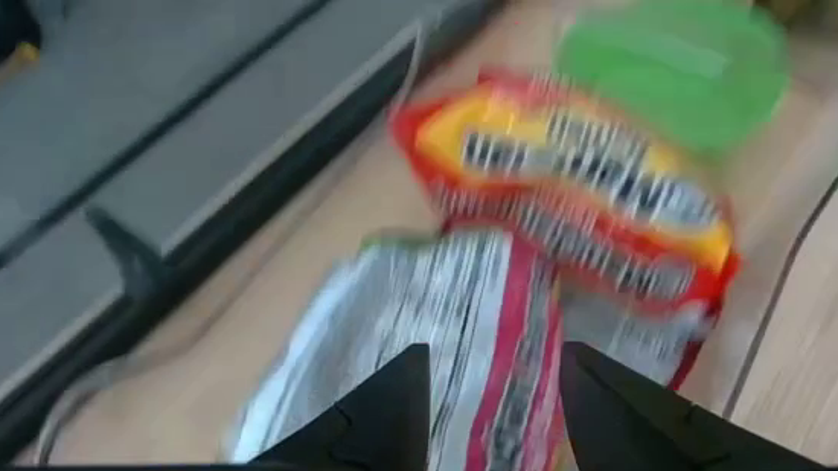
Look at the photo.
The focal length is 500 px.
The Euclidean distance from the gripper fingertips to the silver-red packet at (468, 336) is 5 centimeters.
